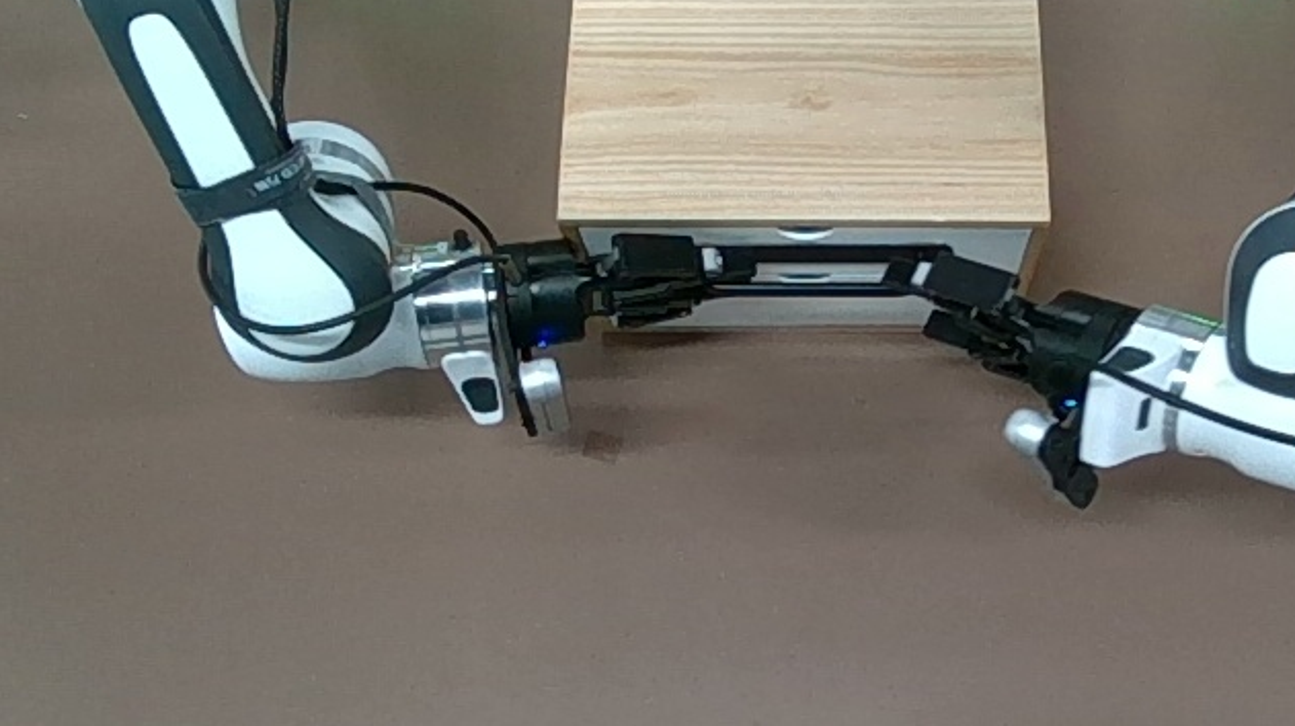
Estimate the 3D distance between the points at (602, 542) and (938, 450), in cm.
28.6
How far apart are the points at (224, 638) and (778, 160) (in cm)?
57.7
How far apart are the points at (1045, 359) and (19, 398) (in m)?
0.854
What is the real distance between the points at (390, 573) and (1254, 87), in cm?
86.8
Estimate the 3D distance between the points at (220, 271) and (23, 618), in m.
0.479
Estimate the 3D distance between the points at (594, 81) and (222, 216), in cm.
31.5
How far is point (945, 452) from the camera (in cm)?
110.7
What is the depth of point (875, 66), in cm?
97.7
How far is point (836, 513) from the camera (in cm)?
109.1
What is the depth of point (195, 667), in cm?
105.0
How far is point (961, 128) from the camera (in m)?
0.962
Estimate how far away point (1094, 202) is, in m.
1.183
